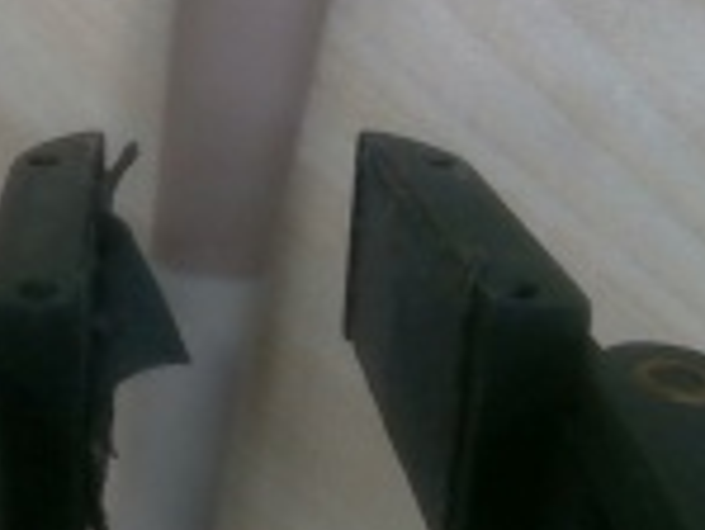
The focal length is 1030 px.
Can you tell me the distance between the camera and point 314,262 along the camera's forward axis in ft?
0.432

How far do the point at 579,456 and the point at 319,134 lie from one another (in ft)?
0.227

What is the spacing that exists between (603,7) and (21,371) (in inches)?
3.73

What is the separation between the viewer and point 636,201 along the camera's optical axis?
143mm

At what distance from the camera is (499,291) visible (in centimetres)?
7.5

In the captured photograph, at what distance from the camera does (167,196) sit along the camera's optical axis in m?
0.113

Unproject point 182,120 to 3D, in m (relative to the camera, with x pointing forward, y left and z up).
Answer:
(0.108, 0.018, 0.015)

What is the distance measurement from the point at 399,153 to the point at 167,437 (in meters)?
0.045

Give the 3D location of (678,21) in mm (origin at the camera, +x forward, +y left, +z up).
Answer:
(138, -40, 31)

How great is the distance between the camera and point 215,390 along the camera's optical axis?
0.386 feet

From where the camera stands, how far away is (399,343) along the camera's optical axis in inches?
3.53

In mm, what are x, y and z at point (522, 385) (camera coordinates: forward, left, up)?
(76, -11, -8)

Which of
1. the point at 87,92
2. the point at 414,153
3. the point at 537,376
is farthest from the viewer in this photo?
the point at 87,92

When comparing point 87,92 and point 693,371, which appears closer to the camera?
point 693,371

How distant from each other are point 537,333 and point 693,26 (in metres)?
0.078

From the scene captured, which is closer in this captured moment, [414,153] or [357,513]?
[414,153]

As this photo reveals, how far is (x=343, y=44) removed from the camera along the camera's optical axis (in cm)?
13.4

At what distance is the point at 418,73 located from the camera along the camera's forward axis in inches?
5.35

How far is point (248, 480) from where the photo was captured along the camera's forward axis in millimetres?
146

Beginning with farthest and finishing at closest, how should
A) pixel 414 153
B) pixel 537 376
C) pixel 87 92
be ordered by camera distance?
pixel 87 92 > pixel 414 153 > pixel 537 376

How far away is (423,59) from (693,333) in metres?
0.050

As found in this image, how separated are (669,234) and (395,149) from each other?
59 millimetres
